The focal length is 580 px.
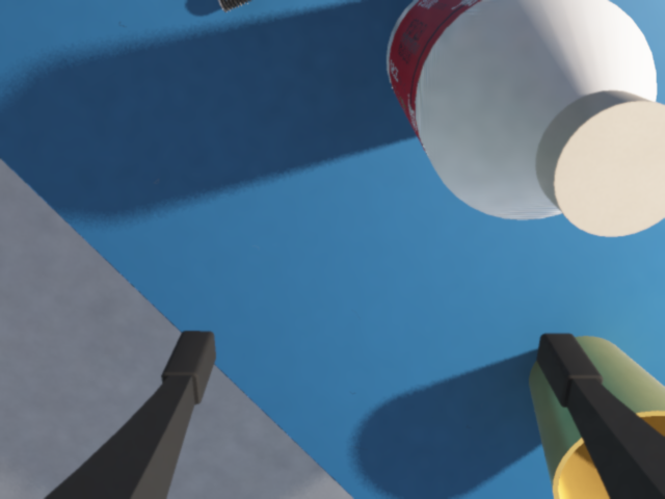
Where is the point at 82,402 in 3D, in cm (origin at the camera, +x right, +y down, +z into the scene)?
(-64.2, 39.4, 149.9)

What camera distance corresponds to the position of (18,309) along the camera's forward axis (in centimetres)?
138.0

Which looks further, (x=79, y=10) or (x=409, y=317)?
(x=409, y=317)

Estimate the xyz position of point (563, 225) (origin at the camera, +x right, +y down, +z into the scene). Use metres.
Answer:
(0.134, -0.014, 0.338)

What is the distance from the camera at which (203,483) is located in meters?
1.62

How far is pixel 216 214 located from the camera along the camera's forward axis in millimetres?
335

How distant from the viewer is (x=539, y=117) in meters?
0.14

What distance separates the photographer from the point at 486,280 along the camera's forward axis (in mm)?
353

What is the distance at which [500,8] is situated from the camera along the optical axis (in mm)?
162

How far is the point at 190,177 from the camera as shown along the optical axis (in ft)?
1.07

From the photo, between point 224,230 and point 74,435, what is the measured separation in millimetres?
1447

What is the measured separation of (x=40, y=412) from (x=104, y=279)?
45.4cm

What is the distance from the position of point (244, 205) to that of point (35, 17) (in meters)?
0.14

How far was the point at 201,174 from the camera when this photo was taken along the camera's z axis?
0.33m

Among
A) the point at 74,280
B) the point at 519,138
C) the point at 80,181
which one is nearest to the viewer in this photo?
the point at 519,138

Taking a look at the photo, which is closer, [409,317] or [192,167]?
[192,167]

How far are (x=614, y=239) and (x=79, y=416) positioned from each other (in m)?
1.50
